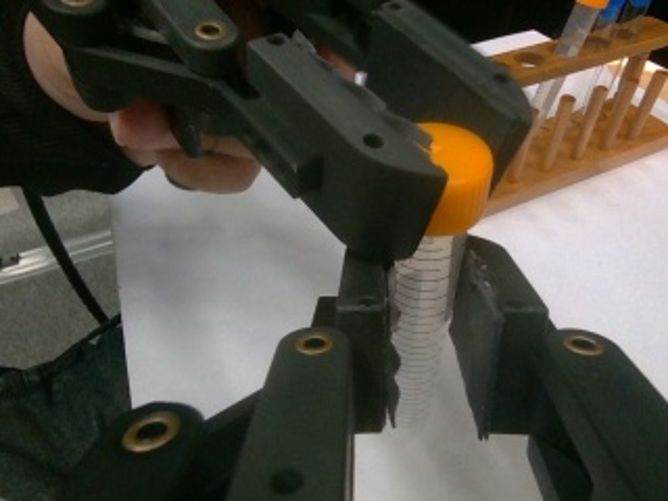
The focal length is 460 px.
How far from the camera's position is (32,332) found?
3.821ft

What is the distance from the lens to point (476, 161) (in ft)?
0.232

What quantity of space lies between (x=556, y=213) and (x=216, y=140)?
25.6 cm

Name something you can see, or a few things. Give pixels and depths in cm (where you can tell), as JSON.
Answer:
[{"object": "clear graduated tube", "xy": [422, 303]}, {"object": "orange cap", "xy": [458, 178], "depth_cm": 7.0}]

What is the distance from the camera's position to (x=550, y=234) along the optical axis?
11.88 inches

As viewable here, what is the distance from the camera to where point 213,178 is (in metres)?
0.172

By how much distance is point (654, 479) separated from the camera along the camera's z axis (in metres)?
0.041

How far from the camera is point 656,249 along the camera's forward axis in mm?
284

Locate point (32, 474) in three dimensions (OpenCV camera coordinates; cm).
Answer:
(-17.7, 13.3, 28.5)

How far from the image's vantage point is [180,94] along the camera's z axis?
0.340 ft

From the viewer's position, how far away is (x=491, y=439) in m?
0.214

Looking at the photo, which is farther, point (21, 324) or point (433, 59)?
point (21, 324)

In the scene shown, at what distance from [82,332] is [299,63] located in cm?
124.5

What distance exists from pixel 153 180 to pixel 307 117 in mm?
337

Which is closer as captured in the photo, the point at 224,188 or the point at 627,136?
the point at 224,188

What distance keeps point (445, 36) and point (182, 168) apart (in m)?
0.106

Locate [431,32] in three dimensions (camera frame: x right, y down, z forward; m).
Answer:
(0.021, -0.046, 0.094)

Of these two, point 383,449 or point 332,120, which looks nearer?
point 332,120
